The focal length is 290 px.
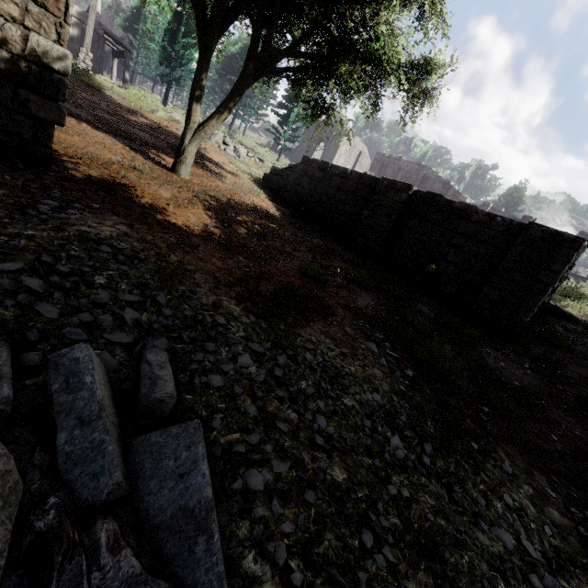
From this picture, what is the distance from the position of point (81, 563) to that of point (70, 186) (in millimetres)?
5882

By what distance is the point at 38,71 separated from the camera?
4.99m

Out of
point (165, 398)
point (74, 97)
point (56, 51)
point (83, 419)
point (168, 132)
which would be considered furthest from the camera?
point (168, 132)

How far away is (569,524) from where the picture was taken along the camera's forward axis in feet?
11.0

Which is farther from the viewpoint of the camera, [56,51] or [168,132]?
[168,132]

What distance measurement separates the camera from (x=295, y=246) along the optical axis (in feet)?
28.6

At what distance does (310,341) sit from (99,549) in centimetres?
341

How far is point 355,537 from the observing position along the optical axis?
2.32m

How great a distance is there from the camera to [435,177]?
29109 mm

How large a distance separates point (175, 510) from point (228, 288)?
11.2 feet

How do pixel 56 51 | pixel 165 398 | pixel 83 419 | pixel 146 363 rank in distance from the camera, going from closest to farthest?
pixel 83 419 → pixel 165 398 → pixel 146 363 → pixel 56 51

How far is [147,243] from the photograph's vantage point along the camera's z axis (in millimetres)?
4809

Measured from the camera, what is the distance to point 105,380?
7.66 ft

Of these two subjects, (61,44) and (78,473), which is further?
(61,44)

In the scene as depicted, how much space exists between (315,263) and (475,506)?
6131 millimetres

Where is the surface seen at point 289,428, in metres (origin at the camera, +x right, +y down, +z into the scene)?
(-0.04, 1.37, 2.99)

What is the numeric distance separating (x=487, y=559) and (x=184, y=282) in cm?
463

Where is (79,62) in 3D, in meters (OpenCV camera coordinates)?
(-11.36, -12.28, 15.56)

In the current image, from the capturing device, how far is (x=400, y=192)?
34.8ft

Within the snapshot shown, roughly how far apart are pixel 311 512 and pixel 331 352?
2390 mm

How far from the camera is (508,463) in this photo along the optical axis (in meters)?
3.89

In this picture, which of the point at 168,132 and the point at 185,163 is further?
the point at 168,132

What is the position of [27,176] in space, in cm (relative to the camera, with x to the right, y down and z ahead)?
(-439, -193, 484)
